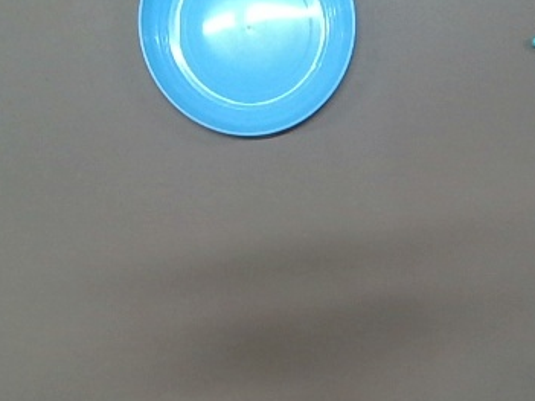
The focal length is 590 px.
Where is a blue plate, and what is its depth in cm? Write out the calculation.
Position in the image: (247, 28)
Opposite edges: (139, 23), (354, 23)
Size in pixels = 354 - 139 = 215 px
Actual size: about 19.7 cm
Distance = focal length * actual size / size in pixels = 590 * 19.7 / 215 = 54.1 cm
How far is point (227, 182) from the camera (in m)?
0.588
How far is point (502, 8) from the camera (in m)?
0.555
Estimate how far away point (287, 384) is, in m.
0.631
